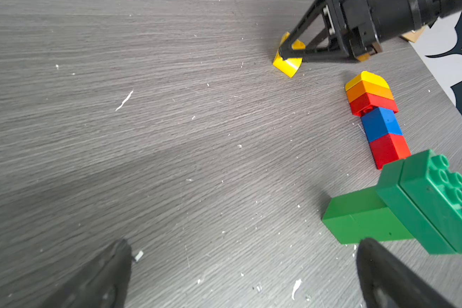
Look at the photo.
The green block at pixel <359, 217> sideways from the fingers: how far? (in centimetres)
Answer: Right 10 centimetres
Along the gripper's forward direction, how far do the fingertips have left to the green lego brick at pixel <435, 186>? (in centimetres)
Answer: 6 centimetres
What's the approach-axis offset to the green block at pixel <359, 217> from the fingertips? (in centimetres)
Answer: 9 centimetres
